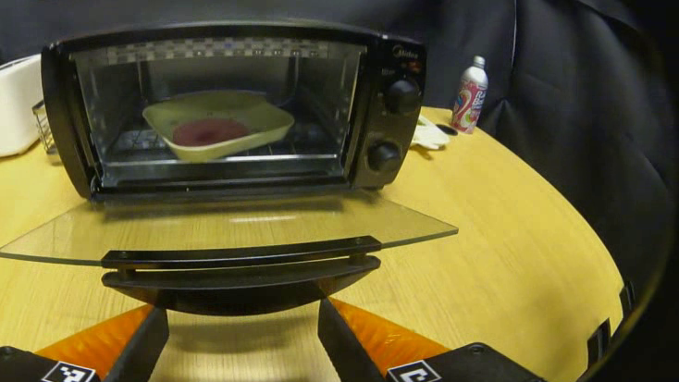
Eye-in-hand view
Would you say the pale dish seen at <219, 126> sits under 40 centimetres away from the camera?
yep
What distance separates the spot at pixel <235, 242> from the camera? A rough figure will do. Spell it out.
twenty-three centimetres
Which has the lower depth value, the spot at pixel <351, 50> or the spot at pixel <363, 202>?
the spot at pixel <351, 50>
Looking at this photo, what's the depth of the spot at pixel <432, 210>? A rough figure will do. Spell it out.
thirty-two centimetres
